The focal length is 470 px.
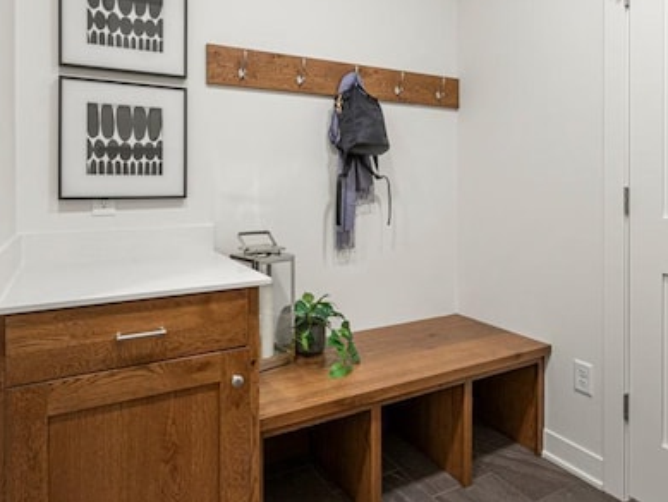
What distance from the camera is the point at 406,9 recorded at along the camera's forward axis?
2169 mm

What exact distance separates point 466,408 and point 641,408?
0.60 m

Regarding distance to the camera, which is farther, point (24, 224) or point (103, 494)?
point (24, 224)

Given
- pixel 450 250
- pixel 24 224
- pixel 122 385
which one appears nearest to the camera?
pixel 122 385

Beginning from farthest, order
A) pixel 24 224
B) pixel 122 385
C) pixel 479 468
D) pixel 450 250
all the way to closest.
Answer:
pixel 450 250, pixel 479 468, pixel 24 224, pixel 122 385

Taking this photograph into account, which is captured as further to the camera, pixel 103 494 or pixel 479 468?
pixel 479 468

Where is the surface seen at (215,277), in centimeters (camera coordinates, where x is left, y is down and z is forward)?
(33, 7, 135)

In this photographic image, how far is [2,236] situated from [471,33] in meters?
2.11

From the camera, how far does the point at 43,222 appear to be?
1566 millimetres

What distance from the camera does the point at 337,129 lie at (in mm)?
1970

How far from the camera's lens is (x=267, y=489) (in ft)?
6.15

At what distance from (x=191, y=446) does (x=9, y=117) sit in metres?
1.10

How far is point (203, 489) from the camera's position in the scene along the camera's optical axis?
1.33 m

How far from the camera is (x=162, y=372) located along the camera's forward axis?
1232 mm

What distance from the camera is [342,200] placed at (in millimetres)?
2031

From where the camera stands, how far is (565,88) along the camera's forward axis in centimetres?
182

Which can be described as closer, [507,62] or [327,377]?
[327,377]

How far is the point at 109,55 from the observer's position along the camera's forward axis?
5.13 ft

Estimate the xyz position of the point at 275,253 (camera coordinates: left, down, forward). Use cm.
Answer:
(22, 0, 176)

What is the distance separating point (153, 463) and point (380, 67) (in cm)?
176

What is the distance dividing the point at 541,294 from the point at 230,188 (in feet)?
4.51

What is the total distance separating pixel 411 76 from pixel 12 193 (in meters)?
1.67

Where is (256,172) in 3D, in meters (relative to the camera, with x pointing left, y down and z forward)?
(0.31, -0.32, 1.89)
